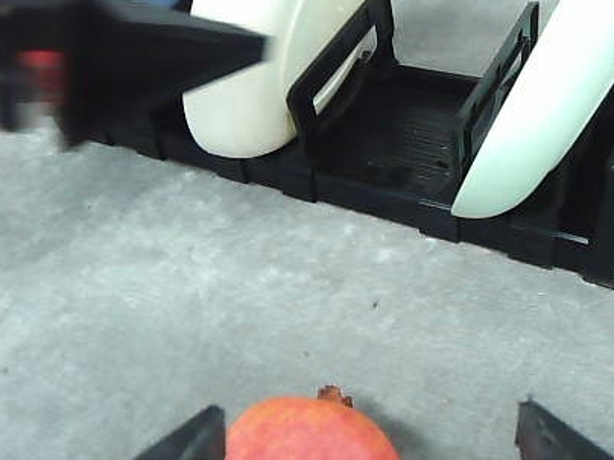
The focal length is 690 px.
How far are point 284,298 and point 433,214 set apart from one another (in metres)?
0.091

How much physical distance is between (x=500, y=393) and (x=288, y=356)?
10.6 centimetres

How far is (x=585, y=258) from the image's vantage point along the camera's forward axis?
1.035 ft

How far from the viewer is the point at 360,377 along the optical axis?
322mm

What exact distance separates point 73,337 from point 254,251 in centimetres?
10.7

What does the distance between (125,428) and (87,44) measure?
0.179 metres

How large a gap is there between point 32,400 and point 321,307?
155 mm

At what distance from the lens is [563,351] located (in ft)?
0.992

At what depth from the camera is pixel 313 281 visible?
1.209 feet

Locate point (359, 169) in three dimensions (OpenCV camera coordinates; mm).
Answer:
(31, -36, 407)

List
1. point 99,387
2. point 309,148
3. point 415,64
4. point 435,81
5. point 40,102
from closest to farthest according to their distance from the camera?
point 40,102, point 99,387, point 309,148, point 435,81, point 415,64

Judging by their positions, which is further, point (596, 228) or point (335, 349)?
point (335, 349)

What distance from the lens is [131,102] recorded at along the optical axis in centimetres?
29.0

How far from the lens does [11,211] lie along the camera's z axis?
47.3cm

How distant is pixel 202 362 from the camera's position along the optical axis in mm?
351

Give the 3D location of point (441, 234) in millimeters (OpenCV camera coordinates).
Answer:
(72, 2, 363)

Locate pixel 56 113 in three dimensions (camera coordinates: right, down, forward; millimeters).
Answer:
(-96, -45, 280)

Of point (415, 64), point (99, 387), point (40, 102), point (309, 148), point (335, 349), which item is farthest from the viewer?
point (415, 64)

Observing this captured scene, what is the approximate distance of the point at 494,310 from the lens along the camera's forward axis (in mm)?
326

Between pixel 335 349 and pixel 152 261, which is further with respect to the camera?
pixel 152 261

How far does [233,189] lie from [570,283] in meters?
0.212

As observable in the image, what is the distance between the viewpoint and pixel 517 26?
35.3cm

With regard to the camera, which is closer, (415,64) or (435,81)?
(435,81)
